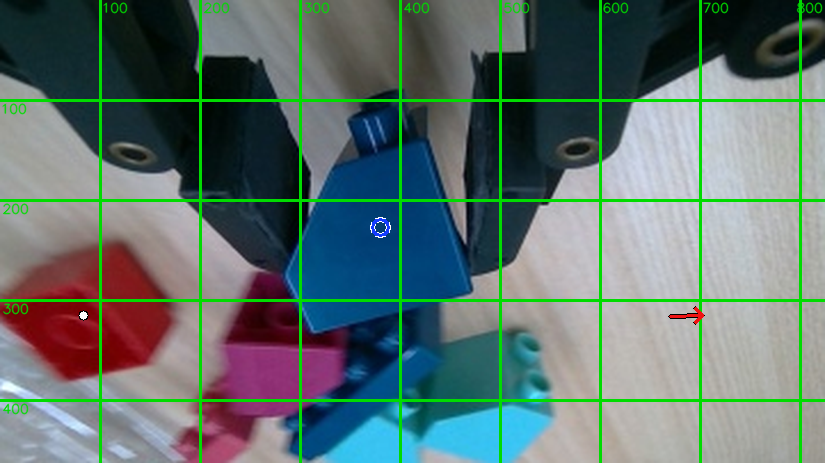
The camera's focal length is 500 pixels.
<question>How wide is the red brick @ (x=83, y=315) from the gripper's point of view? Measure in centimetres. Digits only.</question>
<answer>3.7</answer>
